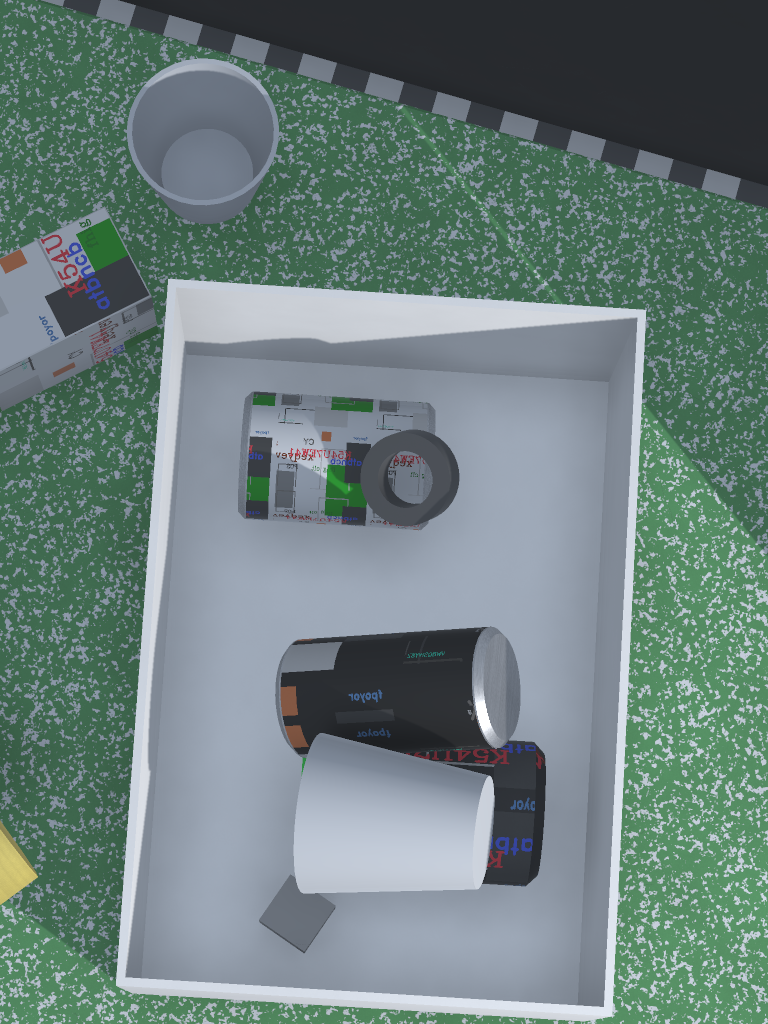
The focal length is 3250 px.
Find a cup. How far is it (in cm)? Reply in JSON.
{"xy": [389, 821], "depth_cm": 170.8}
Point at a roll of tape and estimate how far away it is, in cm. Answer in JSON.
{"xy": [383, 491], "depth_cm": 182.6}
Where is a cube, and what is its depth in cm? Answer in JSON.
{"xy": [297, 915], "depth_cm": 184.0}
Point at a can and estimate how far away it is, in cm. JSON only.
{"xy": [325, 457], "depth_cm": 184.2}
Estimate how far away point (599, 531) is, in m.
1.913
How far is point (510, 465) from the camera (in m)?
1.919
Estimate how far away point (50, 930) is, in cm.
186.9
